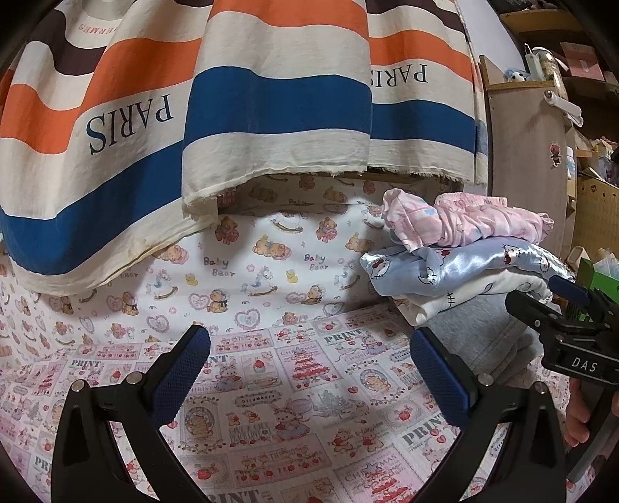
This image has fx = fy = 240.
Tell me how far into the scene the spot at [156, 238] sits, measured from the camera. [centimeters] About 23.2 cm
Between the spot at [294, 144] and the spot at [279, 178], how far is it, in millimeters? About 165 mm
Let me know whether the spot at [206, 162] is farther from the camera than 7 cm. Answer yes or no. Yes
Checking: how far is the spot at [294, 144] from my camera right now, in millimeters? About 221 mm
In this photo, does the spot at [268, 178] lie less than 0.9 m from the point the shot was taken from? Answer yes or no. Yes
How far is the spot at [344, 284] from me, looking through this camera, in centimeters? About 34.8 cm
